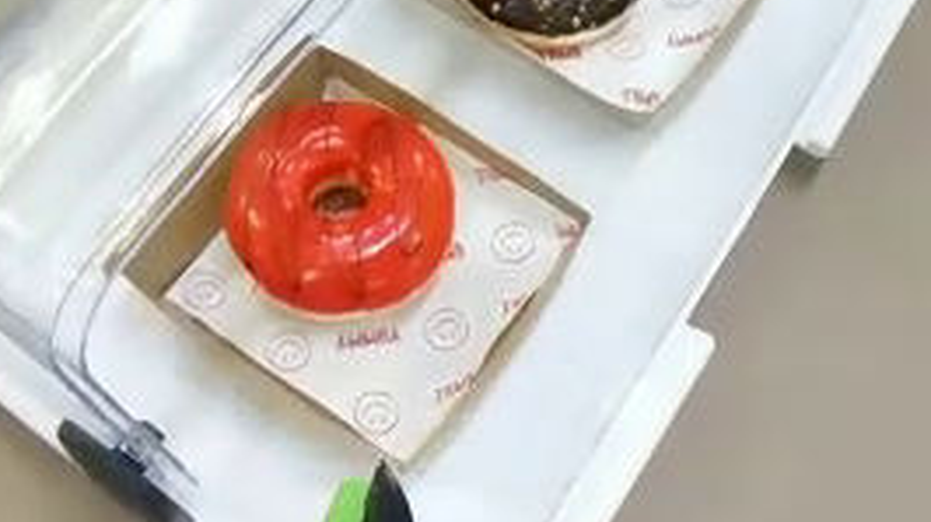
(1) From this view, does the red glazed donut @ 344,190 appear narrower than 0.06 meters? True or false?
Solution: false
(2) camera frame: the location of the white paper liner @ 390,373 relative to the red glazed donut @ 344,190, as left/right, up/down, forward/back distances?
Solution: right: 0.020 meters / down: 0.071 meters / back: 0.014 meters
